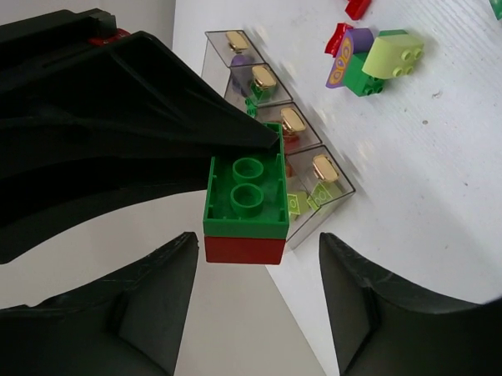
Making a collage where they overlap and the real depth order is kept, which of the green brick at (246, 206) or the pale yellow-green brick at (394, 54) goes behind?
the pale yellow-green brick

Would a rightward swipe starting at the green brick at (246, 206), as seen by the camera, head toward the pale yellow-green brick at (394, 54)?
yes

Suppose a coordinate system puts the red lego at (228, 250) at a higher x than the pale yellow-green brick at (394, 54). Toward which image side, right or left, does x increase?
left

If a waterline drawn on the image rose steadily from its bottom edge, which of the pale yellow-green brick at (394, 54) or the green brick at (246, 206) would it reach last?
the pale yellow-green brick

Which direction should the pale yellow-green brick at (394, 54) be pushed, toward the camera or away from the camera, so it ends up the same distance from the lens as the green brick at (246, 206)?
toward the camera

